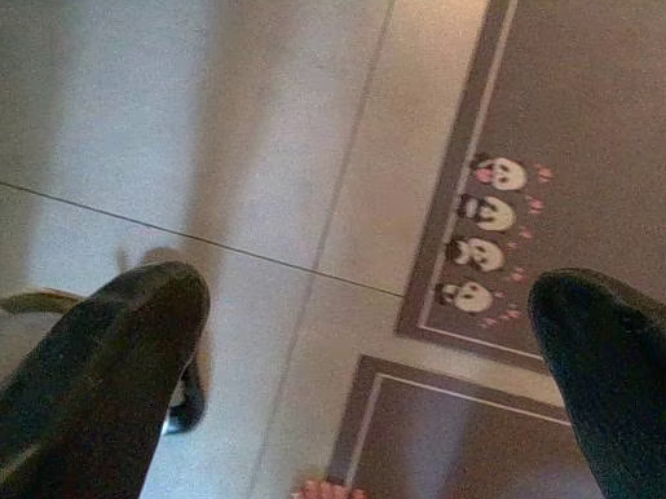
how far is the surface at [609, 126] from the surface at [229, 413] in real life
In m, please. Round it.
Estimated: 0.57 m.
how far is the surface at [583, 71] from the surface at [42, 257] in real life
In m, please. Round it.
Estimated: 0.67 m.
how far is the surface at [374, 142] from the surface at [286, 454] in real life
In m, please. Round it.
Estimated: 0.39 m.
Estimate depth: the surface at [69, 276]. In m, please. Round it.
0.62 m.
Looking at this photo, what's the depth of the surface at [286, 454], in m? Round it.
About 0.64 m.
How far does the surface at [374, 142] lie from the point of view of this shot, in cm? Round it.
It's 61 cm away.
